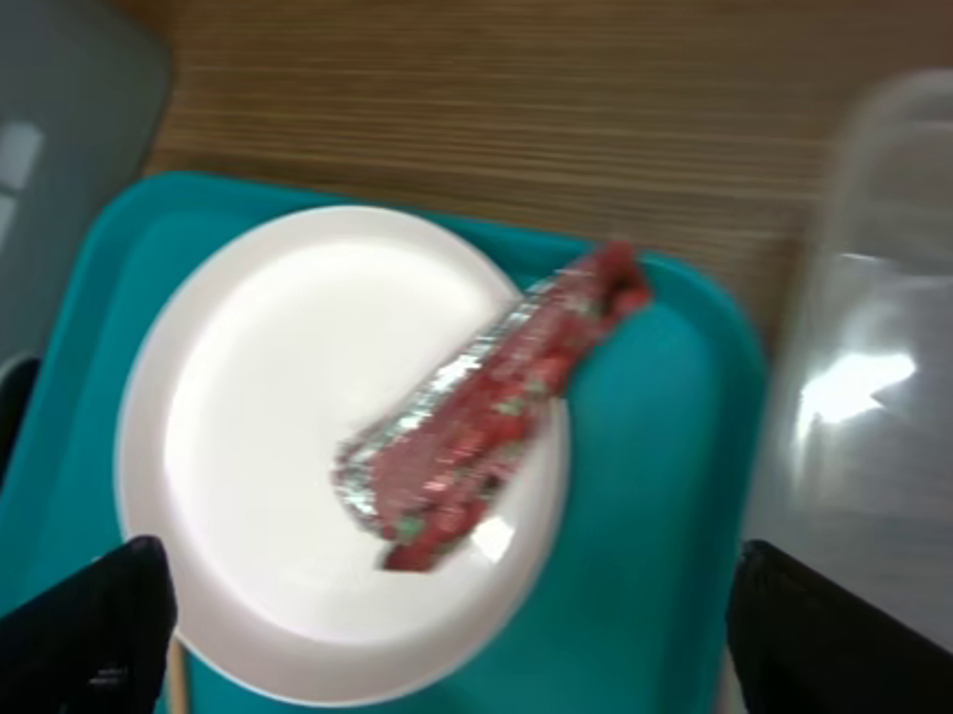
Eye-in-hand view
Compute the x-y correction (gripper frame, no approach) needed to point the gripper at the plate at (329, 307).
Go 51 millimetres to the left and 50 millimetres down.
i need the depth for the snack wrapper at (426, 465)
Its depth is about 243 millimetres.
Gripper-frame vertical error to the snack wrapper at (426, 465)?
It's 76 millimetres down in the gripper's frame.
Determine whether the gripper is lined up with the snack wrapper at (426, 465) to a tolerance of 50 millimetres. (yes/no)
No
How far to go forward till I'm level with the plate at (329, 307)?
It's 203 millimetres.
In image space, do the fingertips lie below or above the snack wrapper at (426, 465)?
The fingertips appear below the snack wrapper at (426, 465) in the image.
